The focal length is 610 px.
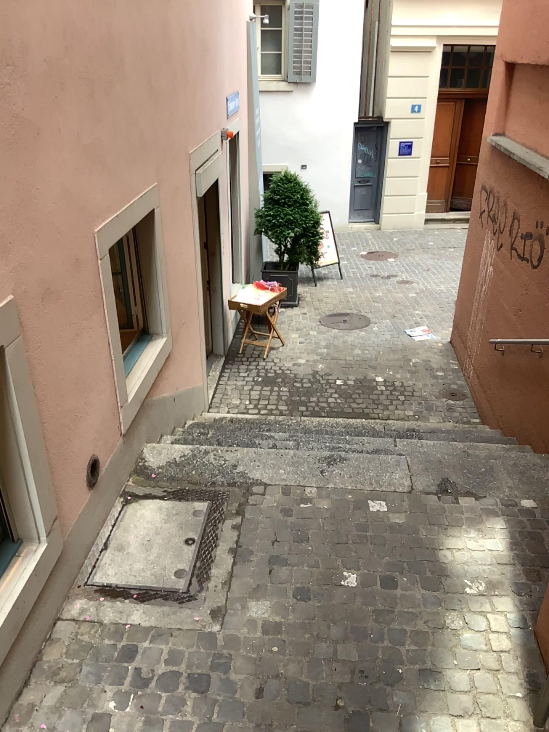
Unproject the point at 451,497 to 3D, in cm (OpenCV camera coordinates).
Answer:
(104, 82, 356)

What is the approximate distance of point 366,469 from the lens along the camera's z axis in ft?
12.6

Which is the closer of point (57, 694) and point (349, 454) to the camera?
point (57, 694)

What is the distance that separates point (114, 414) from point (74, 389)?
2.03 ft

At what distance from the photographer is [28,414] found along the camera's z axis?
7.89 feet

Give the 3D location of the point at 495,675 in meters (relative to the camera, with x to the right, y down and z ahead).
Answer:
(0.91, 1.30, 2.49)

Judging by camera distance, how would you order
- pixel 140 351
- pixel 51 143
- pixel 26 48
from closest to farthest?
pixel 26 48
pixel 51 143
pixel 140 351

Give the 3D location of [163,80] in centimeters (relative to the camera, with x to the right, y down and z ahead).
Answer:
(-75, -189, 415)

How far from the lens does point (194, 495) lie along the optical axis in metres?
3.60

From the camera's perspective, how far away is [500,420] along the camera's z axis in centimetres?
425

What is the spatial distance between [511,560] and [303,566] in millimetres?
1054

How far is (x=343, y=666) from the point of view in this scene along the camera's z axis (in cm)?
254

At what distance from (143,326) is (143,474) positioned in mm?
980

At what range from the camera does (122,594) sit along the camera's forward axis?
288 cm

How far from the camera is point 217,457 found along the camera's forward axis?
3961mm

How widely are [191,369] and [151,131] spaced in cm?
178

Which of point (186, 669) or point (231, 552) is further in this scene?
point (231, 552)

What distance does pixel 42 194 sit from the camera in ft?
7.95

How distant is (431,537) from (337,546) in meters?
0.51

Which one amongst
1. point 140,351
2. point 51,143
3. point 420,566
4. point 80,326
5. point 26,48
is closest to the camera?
point 26,48

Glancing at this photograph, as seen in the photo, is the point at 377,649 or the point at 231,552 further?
the point at 231,552

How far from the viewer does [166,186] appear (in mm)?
4305

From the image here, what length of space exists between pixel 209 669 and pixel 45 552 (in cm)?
85
